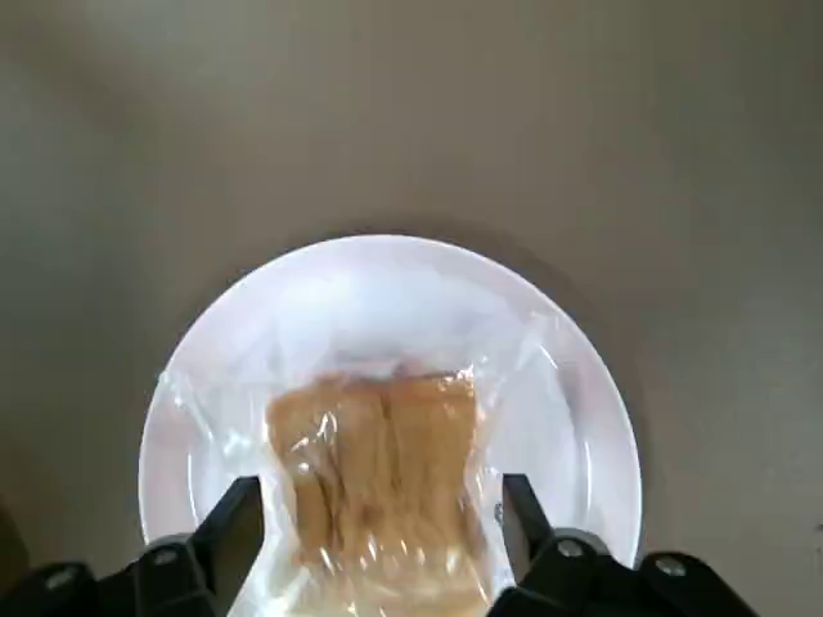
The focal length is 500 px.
TCP aim correction toward the white plate at pixel (385, 273): left by 0.2 centimeters / up by 6.4 centimeters
the white plate at pixel (385, 273) forward offset from the fingertips along the approach axis: 4.4 centimeters
